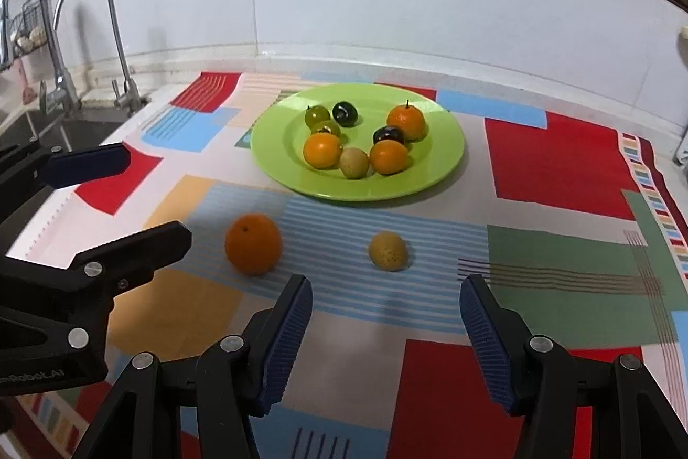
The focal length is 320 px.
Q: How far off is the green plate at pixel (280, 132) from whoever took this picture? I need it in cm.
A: Depth: 32.5 cm.
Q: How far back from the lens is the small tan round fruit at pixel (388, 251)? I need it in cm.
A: It's about 21.2 cm away.
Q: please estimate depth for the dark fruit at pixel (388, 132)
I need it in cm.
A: About 30.3 cm.
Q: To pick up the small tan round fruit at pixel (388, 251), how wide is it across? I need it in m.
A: 0.027 m, roughly.
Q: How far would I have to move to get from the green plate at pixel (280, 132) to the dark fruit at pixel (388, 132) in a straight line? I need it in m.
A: That's roughly 0.116 m.
